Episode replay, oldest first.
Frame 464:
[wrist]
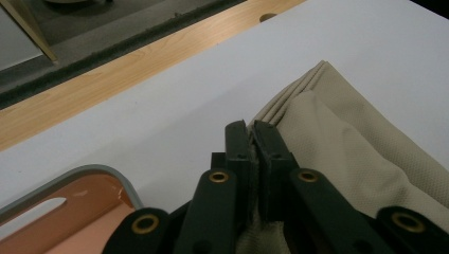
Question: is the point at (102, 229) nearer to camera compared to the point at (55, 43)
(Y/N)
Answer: Y.

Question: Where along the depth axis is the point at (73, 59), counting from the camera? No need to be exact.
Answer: Depth: 120 cm.

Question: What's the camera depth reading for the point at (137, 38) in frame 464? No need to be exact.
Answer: The camera is 129 cm from the point at (137, 38) in frame 464.

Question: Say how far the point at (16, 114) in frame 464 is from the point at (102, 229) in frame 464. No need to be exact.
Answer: Straight line: 25 cm.

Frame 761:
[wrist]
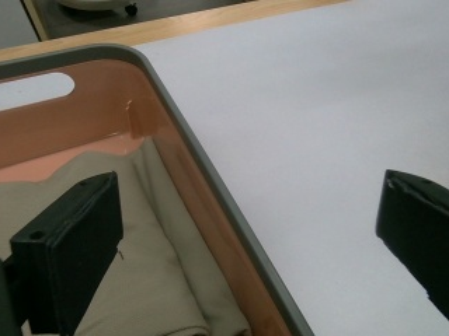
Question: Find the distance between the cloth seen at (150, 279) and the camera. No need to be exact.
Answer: About 16 cm from the camera.

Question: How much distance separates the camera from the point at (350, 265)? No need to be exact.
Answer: About 22 cm.

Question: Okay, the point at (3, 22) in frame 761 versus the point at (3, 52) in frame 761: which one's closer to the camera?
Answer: Pretty sure it's the point at (3, 52) in frame 761.

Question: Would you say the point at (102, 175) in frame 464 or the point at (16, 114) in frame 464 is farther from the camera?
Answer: The point at (16, 114) in frame 464 is further.

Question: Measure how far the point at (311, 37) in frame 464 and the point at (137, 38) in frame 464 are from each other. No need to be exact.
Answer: ~115 cm

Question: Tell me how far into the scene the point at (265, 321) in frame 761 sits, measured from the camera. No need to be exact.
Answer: 15 cm.

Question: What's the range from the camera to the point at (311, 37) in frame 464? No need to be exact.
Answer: It's about 41 cm away.

